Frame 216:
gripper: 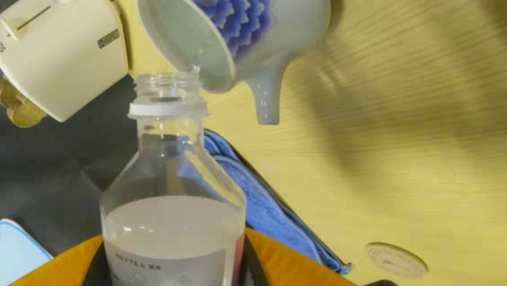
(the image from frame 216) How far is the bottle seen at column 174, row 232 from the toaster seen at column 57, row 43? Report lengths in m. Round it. Approximately 0.28 metres.
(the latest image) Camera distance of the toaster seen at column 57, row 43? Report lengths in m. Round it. It's about 0.24 metres away.
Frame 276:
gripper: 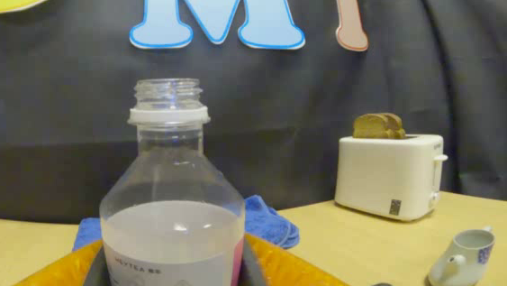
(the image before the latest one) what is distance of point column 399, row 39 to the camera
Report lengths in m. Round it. Depth: 0.14 metres.
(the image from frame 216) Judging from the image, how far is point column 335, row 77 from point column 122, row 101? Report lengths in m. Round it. ~0.42 metres
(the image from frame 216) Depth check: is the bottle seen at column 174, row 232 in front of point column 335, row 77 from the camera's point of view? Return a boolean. true
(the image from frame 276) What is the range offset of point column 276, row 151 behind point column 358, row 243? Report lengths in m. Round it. I'd say 0.16 metres.
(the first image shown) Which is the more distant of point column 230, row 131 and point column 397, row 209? I'd go with point column 230, row 131.
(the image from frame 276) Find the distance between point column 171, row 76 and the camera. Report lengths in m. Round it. About 0.49 metres.
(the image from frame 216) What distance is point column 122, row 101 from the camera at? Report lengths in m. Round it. 0.49 metres, roughly.
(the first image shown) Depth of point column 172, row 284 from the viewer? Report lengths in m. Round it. The camera is 0.10 metres from point column 172, row 284.
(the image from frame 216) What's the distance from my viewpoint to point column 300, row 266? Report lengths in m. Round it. The depth is 0.12 metres.
